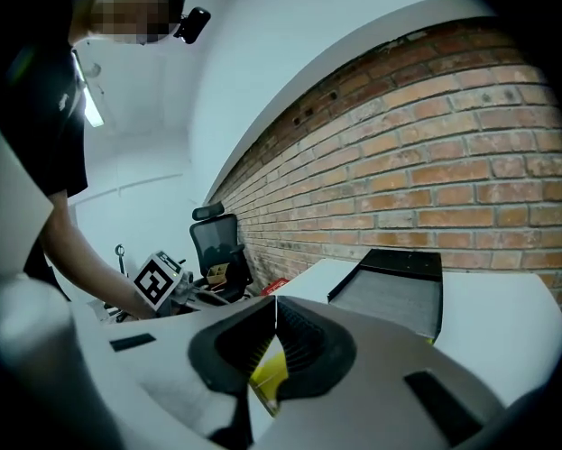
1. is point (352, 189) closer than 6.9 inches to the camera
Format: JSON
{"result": false}
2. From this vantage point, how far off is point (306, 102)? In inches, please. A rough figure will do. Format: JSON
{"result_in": 18}
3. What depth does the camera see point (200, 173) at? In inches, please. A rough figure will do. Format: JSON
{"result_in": 65}
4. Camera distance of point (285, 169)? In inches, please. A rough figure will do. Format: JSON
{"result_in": 26}
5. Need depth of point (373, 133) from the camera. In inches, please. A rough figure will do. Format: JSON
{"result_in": 13}
